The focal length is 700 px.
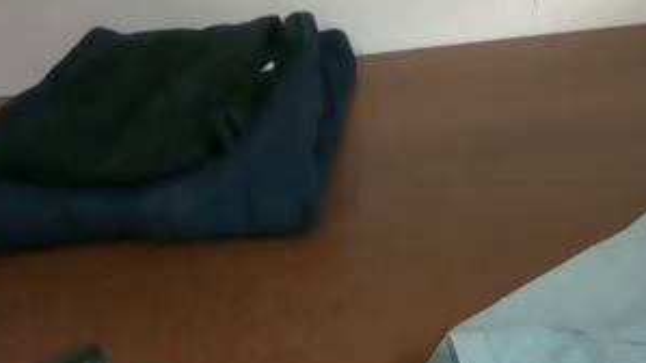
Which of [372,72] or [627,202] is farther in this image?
[372,72]

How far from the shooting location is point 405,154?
1.555ft

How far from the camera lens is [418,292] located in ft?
1.187

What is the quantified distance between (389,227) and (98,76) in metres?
0.227

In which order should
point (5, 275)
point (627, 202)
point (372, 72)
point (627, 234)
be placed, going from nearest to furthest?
point (627, 234) < point (627, 202) < point (5, 275) < point (372, 72)

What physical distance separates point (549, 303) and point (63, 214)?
27.5cm

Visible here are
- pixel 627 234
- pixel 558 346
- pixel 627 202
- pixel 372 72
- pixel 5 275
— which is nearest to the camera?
pixel 558 346

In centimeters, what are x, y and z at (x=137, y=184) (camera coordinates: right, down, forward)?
(-10.1, 0.1, 42.3)

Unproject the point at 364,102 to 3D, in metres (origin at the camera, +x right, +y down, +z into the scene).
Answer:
(0.034, -0.062, 0.548)

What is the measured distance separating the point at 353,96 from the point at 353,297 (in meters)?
0.232

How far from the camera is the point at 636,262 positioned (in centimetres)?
34.3

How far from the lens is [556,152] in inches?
17.46

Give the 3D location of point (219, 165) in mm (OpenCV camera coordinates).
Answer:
(-56, -10, 417)

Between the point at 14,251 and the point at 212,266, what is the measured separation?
12.9 centimetres

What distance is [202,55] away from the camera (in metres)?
0.516

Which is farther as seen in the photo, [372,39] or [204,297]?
[372,39]

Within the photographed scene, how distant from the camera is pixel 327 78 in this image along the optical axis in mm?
540

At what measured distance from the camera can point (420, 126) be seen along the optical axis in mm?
505

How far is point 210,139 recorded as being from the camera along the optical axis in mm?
423

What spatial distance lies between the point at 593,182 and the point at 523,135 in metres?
0.073

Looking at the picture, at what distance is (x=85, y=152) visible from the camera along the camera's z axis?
431 millimetres

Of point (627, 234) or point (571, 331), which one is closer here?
point (571, 331)

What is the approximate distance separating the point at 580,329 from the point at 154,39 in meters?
0.380
